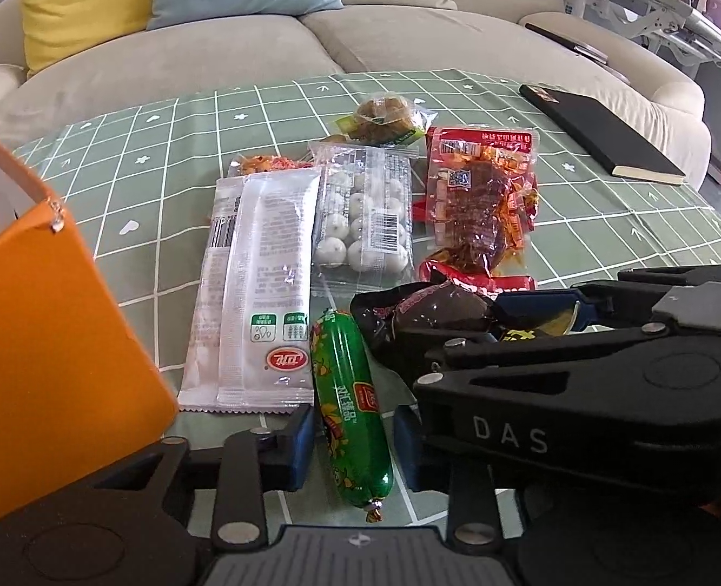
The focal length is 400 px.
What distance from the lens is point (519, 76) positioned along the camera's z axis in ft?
1.814

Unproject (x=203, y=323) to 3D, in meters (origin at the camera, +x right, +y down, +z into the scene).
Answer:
(-0.074, 0.014, 0.179)

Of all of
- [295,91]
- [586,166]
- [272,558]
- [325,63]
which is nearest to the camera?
[272,558]

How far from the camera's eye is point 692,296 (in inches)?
3.63

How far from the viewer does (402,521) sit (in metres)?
0.139

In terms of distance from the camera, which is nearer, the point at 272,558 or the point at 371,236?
the point at 272,558

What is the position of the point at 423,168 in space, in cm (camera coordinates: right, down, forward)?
(4.2, -8.5, 26.3)

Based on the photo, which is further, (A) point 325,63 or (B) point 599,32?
(B) point 599,32

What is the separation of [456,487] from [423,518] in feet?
0.260

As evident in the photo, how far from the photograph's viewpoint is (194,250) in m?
0.231

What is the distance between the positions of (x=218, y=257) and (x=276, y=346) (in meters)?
0.060

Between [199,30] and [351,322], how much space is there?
732 millimetres

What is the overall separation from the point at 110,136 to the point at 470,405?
1.420ft

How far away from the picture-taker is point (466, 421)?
0.090 m

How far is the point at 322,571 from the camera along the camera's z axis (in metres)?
0.050

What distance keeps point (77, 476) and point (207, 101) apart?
0.402 metres

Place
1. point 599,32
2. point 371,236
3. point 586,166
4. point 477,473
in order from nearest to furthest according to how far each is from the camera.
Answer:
point 477,473 < point 371,236 < point 586,166 < point 599,32

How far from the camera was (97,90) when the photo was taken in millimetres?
442

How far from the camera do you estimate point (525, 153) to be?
9.50 inches

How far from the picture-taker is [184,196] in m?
0.270

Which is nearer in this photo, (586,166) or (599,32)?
(586,166)

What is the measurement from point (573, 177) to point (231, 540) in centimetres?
38.1

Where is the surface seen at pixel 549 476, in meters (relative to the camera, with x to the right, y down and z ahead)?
(0.039, 0.037, 0.070)
